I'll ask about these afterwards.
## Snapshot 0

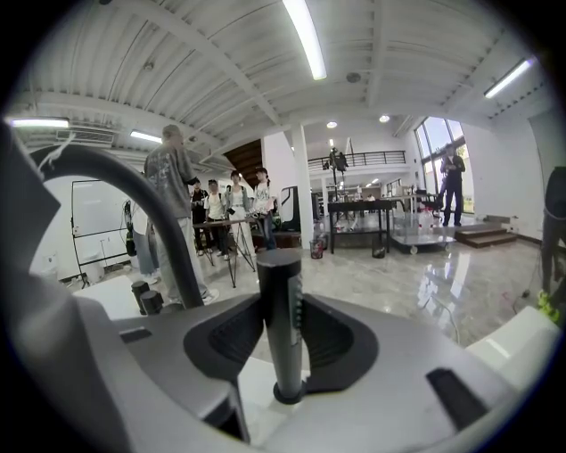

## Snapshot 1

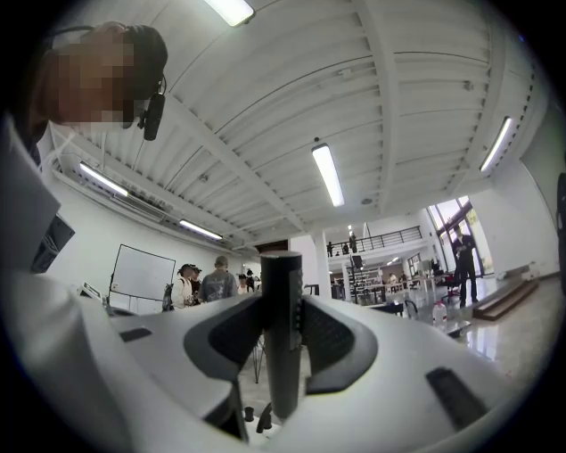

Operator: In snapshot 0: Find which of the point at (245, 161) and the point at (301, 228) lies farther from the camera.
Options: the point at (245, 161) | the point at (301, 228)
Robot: the point at (245, 161)
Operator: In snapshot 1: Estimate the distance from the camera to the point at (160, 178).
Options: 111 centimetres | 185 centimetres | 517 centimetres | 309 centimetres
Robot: 185 centimetres
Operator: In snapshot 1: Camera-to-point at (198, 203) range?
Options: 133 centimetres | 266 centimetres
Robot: 266 centimetres
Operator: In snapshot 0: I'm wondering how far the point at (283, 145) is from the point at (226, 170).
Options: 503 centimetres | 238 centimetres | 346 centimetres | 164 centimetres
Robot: 238 centimetres
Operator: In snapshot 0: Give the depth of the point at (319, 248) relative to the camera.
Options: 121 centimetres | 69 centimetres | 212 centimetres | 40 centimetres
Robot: 212 centimetres
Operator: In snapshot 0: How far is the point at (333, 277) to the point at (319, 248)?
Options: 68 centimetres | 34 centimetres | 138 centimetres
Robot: 68 centimetres
